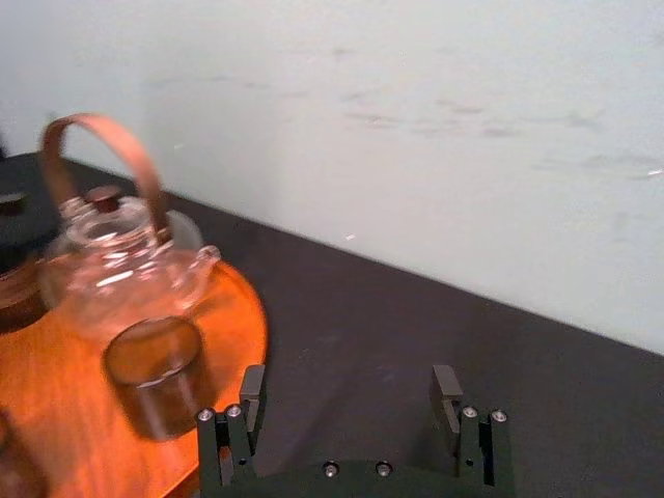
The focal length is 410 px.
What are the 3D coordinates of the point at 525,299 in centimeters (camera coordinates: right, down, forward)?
(19.5, 4.5, 41.5)

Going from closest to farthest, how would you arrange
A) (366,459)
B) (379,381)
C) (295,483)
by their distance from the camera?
(295,483) < (366,459) < (379,381)

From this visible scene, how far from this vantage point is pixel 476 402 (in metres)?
0.319

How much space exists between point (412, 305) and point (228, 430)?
0.971 ft

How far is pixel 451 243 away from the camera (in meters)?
0.429

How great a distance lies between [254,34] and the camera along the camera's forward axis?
0.432m

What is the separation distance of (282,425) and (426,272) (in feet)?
0.792

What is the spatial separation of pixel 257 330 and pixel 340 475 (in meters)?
0.270

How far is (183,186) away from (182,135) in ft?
0.280

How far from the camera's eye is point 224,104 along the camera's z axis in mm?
502

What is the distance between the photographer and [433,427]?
30.0 cm

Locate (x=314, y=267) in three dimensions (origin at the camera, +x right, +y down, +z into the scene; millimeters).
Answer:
(-23, 14, 477)

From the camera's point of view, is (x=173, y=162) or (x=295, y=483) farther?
(x=173, y=162)

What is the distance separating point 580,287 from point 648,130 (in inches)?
5.83

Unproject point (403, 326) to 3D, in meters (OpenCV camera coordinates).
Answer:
(0.066, 0.068, 0.393)

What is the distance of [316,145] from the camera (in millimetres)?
459

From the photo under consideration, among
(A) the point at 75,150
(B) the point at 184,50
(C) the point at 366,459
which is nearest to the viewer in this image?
(C) the point at 366,459

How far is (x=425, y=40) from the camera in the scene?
34.6 centimetres

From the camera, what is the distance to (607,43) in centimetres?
28.5

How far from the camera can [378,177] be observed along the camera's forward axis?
1.435ft

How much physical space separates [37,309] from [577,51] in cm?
51.0

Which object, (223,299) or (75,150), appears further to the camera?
(75,150)

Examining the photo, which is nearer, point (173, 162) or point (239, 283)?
point (239, 283)
